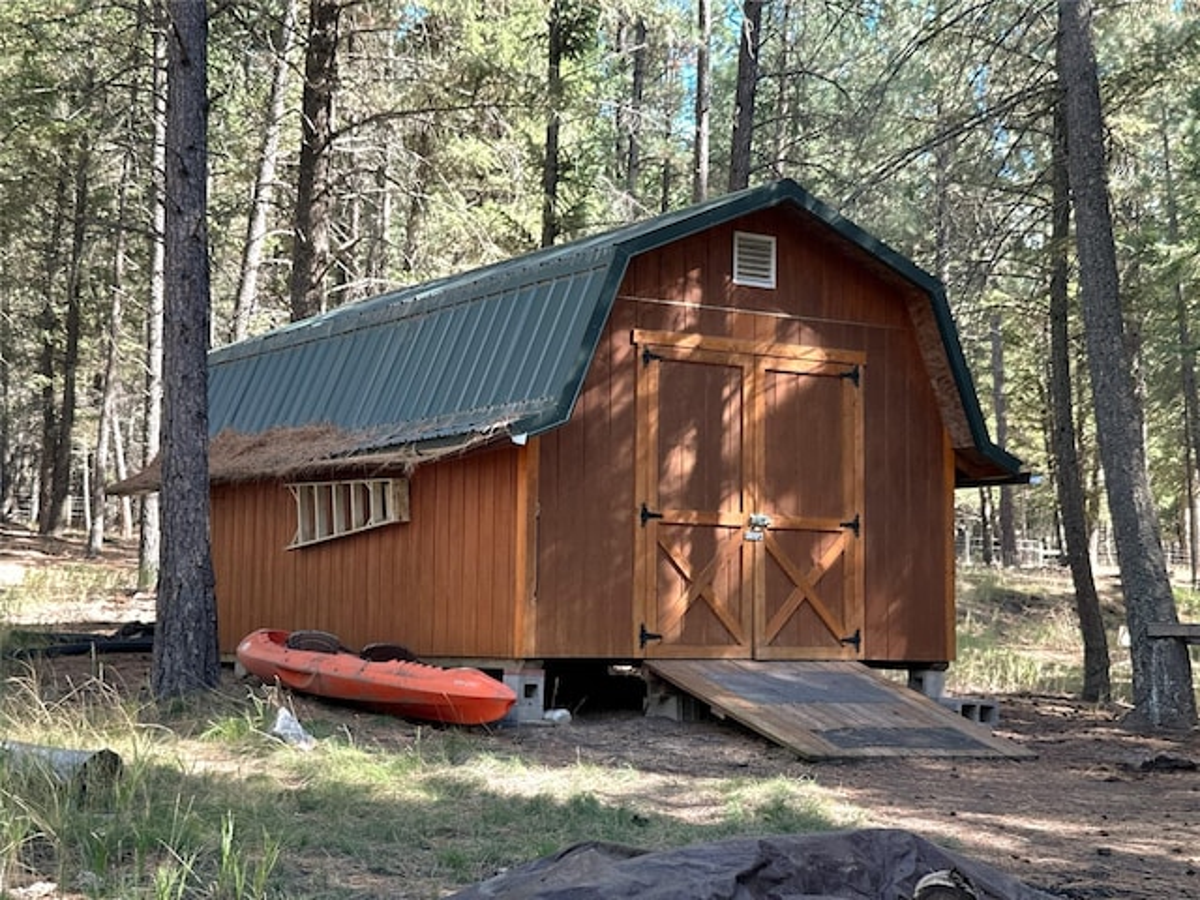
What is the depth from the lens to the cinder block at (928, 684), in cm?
1278.9
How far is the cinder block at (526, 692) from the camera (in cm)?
1094.5
